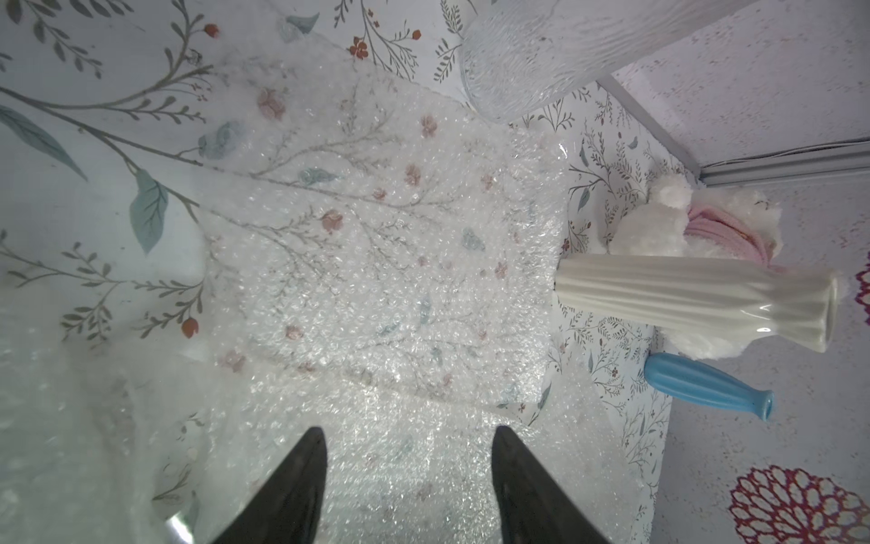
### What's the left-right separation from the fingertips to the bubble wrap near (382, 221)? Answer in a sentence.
The sideways correction needed to align the end effector with the bubble wrap near (382, 221) is 2.3 cm to the left.

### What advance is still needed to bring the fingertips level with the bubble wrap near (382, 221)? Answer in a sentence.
Looking down the gripper's axis, the fingertips are behind the bubble wrap near (382, 221) by 15.0 cm.

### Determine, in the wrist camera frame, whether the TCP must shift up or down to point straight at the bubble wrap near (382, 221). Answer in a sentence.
In this camera frame, the fingers aim at the bubble wrap near (382, 221) once they move up.

